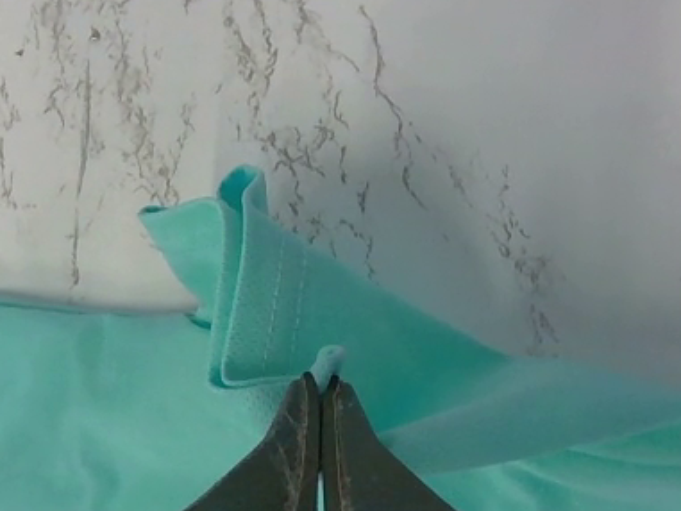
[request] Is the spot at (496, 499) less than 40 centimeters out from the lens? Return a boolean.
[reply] True
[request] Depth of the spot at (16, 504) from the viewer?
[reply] 28.2 centimeters
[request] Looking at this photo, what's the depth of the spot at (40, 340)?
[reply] 27.7 centimeters
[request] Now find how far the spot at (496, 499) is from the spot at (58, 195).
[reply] 20.0 centimeters
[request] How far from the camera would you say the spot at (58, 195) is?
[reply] 27.8 centimeters
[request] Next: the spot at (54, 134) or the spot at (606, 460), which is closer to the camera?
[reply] The spot at (606, 460)
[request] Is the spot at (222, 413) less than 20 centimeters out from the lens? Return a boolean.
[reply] False
